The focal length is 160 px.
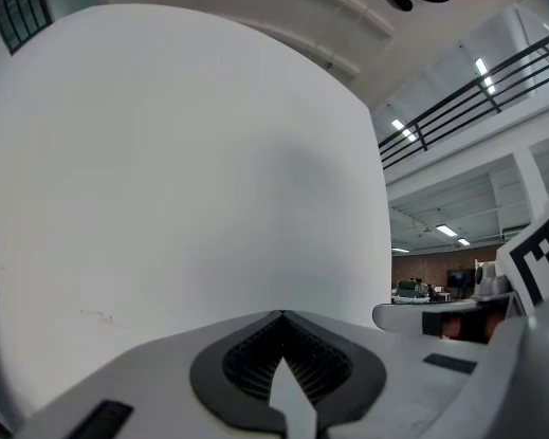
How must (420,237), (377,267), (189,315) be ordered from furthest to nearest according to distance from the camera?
(420,237) → (377,267) → (189,315)

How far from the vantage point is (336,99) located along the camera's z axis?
1.931 ft

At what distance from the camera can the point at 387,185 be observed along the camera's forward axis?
7.650ft

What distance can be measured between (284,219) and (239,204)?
0.11 metres

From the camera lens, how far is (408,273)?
5492mm

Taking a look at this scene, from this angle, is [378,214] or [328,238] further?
[378,214]

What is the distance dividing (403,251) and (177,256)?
765.4 cm

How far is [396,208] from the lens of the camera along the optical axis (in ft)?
9.78

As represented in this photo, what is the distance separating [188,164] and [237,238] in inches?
7.85

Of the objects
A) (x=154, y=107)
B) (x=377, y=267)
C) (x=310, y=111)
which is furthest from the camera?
(x=310, y=111)

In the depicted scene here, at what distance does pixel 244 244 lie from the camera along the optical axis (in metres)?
0.33

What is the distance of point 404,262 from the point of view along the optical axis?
5.85m

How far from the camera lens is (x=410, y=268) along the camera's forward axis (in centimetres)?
549.1

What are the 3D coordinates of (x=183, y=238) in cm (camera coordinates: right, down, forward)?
(-17.9, 3.5, 29.1)

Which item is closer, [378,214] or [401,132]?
[378,214]

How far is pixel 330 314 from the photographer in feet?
1.13

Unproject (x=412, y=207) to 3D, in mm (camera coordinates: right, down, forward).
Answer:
(2948, -312, 2794)

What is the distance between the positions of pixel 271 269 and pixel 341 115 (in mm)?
638

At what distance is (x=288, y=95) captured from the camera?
1.602ft

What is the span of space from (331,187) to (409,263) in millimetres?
8045

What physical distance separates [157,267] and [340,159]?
1.869 feet

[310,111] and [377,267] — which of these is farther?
[310,111]

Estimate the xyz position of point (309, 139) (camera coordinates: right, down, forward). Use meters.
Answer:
(0.104, -0.248, 0.462)
